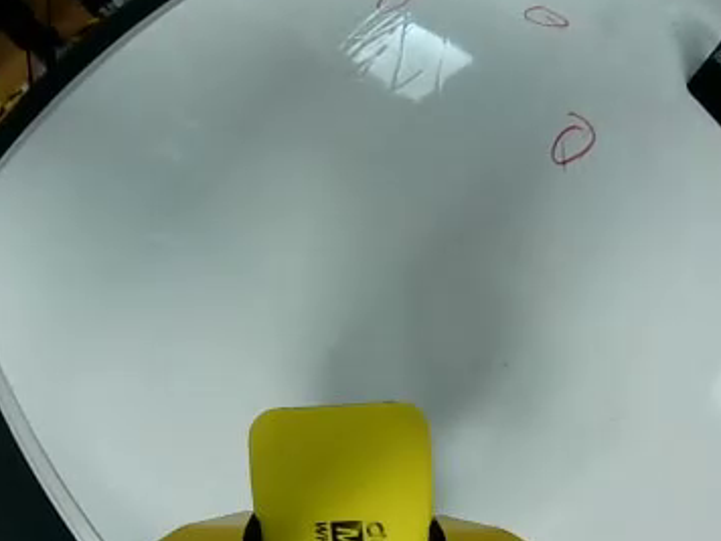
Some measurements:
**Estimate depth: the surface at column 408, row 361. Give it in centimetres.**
19

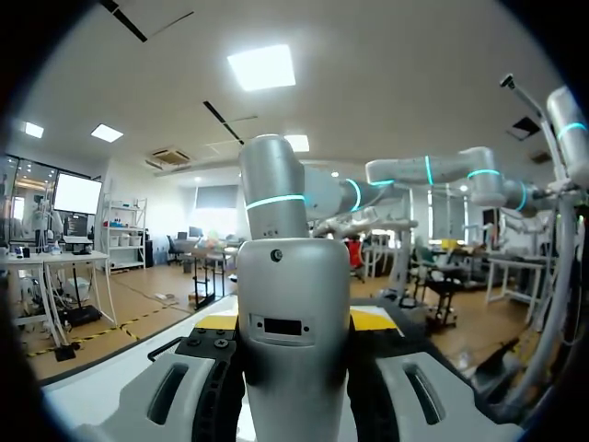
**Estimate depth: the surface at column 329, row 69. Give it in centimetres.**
147

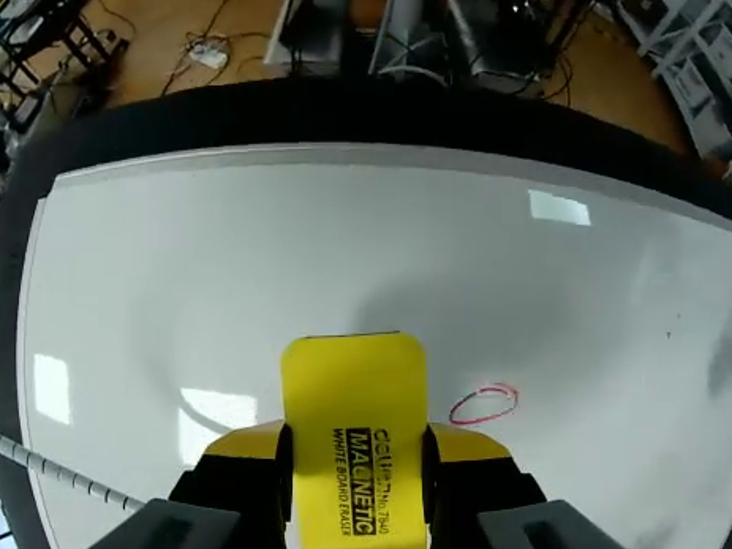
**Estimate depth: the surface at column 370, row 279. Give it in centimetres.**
19

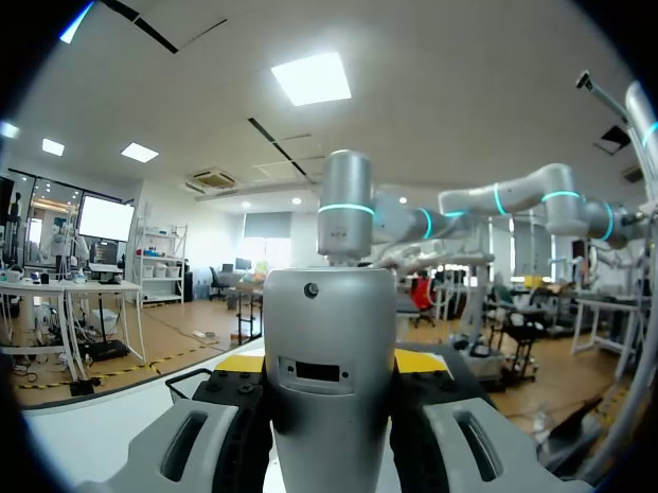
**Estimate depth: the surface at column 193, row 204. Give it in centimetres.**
484

